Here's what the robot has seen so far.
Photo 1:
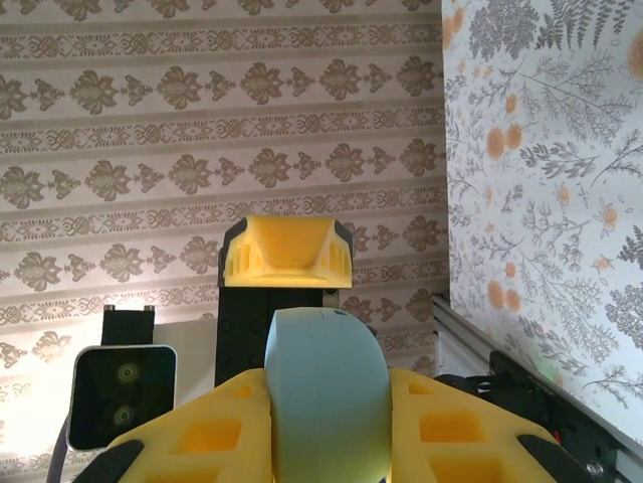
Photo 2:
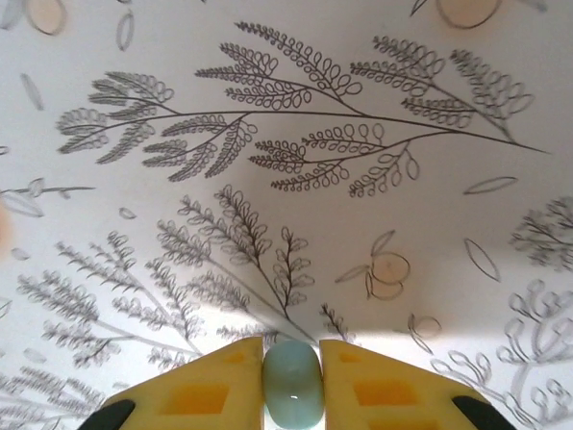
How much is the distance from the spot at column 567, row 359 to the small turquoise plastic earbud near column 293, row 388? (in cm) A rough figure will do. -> 7 cm
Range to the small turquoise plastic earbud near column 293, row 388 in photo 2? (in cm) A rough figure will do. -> 8 cm
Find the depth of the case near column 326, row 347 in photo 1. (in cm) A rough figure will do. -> 8 cm
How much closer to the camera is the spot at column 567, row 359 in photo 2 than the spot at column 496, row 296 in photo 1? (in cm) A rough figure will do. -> 44 cm
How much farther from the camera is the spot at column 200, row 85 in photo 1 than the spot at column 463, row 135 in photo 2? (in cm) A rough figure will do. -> 57 cm
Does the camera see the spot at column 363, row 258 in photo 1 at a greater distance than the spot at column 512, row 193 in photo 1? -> Yes
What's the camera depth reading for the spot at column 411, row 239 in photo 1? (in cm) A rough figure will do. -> 74 cm
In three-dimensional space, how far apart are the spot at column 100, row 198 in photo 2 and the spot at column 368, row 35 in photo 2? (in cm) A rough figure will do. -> 8 cm
